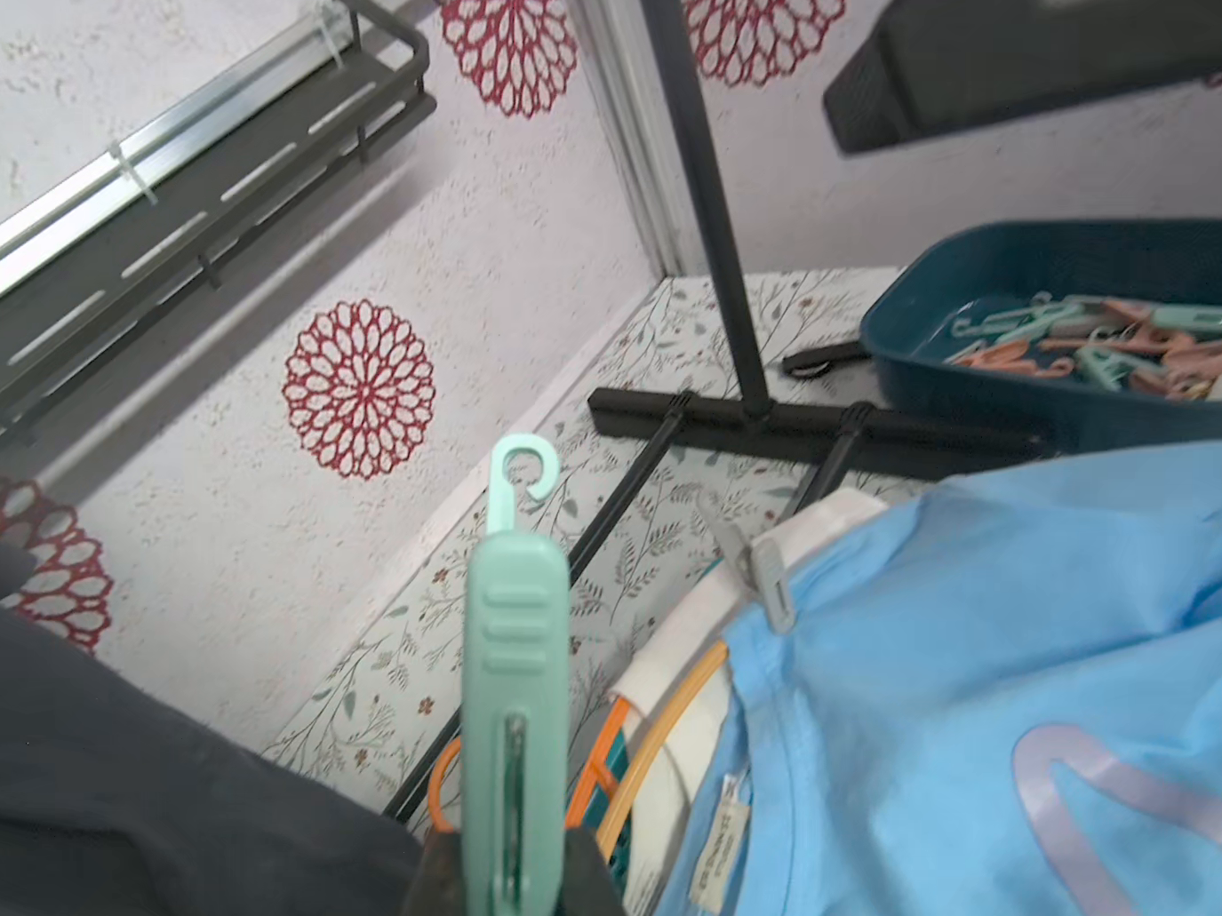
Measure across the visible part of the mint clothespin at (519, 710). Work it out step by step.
Actual size ≈ 1.3 cm
Edge pixels: (459, 708), (569, 713)
Size in pixels = √((569 − 459)² + (713 − 708)²) = 110 px
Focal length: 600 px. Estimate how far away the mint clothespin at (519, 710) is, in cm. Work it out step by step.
Distance = focal length × actual size / size in pixels = 600 × 1.3 / 110 = 7.1 cm
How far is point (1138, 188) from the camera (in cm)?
50.3
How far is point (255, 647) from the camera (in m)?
0.585
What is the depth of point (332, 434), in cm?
58.3
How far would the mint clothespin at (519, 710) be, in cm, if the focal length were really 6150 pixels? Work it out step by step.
Distance = focal length × actual size / size in pixels = 6150 × 1.3 / 110 = 72.7 cm
